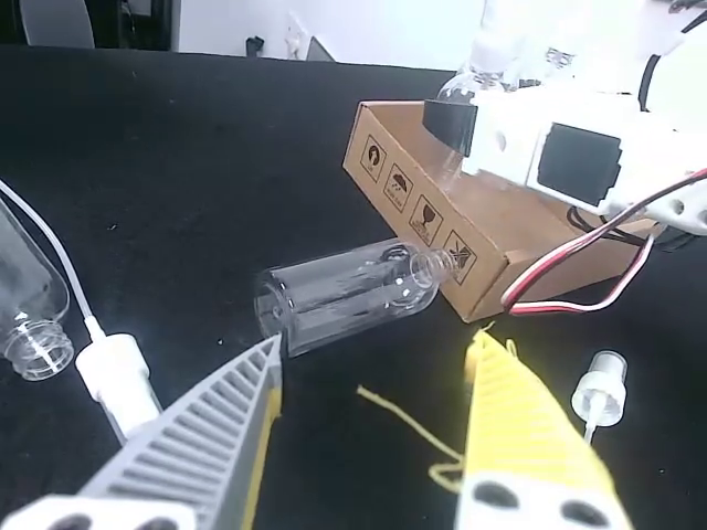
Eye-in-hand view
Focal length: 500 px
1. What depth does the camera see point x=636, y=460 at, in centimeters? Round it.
Approx. 26 centimeters
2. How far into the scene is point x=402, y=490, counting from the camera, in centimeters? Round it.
Approx. 22 centimeters
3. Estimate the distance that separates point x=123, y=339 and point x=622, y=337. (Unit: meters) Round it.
Approx. 0.29 meters
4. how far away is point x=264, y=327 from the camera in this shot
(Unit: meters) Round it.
Approx. 0.25 meters
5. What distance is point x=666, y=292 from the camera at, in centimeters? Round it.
Approx. 37 centimeters
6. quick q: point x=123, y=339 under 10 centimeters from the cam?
No
